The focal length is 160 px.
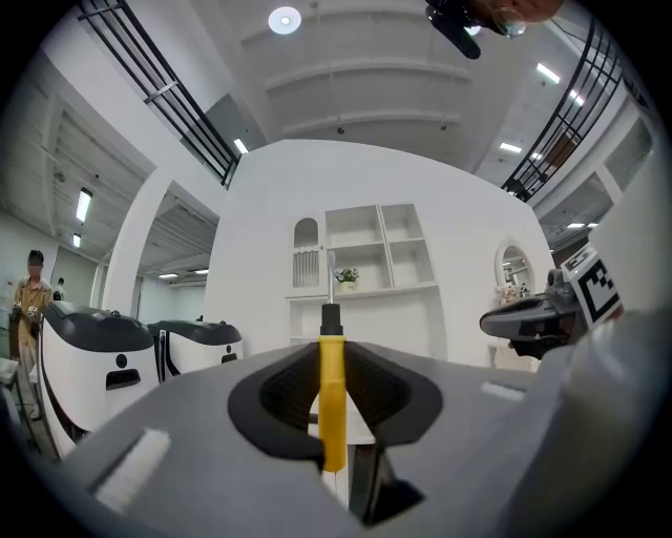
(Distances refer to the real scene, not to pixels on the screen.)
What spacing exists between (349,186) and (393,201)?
0.47m

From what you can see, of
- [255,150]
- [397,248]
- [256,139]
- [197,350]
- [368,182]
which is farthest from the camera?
[256,139]

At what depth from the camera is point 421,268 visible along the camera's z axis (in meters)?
1.09

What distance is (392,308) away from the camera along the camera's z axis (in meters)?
1.11

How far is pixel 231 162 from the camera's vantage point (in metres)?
2.20

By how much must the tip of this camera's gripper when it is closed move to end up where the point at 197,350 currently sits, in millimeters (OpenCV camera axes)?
(-768, 430, 567)

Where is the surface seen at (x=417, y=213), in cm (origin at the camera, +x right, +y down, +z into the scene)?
(62.9, -38.2, 105.1)

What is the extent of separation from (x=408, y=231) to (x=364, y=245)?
1.620ft

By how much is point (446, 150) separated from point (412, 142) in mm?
1116

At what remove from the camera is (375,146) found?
1.68 metres

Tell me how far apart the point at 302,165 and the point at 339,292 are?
168.3 cm

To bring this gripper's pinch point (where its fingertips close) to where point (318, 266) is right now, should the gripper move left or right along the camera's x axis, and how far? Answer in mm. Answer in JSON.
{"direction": "left", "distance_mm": 94}

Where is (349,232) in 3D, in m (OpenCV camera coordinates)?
(0.151, -0.288, 1.354)

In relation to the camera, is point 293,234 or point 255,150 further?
point 255,150

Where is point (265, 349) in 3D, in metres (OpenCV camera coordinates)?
(-0.563, 0.710, 1.194)

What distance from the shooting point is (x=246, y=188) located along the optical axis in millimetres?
1876

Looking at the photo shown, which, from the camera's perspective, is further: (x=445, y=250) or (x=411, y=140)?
(x=411, y=140)

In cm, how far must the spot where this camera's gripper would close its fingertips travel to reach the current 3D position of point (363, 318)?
109.6

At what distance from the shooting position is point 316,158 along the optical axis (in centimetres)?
177.6

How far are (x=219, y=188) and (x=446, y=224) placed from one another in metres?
2.73

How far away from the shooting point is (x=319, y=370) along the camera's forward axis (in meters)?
0.10

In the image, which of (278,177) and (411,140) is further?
(411,140)

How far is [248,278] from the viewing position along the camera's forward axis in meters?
1.42

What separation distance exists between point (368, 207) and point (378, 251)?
13.68 inches

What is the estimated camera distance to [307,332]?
117.2 cm

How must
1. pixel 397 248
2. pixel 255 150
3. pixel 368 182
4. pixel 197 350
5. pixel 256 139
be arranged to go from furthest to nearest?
pixel 256 139
pixel 255 150
pixel 368 182
pixel 397 248
pixel 197 350

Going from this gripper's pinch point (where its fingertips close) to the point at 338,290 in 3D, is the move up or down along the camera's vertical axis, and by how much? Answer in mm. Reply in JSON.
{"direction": "down", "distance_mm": 112}
